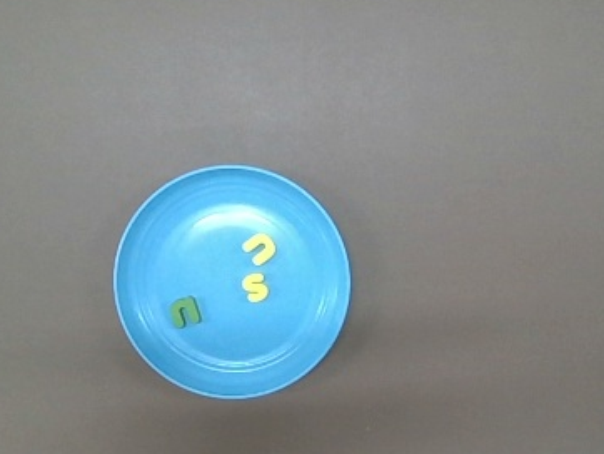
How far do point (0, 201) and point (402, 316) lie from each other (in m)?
0.362

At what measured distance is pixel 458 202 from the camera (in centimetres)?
56.6

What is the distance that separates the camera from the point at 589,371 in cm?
57.6

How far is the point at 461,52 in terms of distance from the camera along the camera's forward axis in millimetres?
560

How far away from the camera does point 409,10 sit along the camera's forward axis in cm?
55.7

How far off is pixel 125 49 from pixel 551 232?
0.398m

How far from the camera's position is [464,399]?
1.885 ft

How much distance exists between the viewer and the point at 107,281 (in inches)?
22.10

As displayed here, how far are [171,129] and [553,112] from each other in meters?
0.329

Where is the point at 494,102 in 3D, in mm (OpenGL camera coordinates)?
(165, 106, -563)

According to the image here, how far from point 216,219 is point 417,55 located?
22.1cm

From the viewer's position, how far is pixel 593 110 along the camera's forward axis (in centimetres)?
56.6

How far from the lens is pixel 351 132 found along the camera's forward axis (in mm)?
561

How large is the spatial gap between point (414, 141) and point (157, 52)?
0.230 meters

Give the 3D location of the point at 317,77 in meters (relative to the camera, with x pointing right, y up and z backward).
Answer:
(0.013, 0.125, -0.558)

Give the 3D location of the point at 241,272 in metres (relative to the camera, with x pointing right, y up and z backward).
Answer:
(-0.053, -0.040, -0.559)

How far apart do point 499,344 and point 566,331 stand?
0.062 meters

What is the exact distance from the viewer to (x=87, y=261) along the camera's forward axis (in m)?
0.560
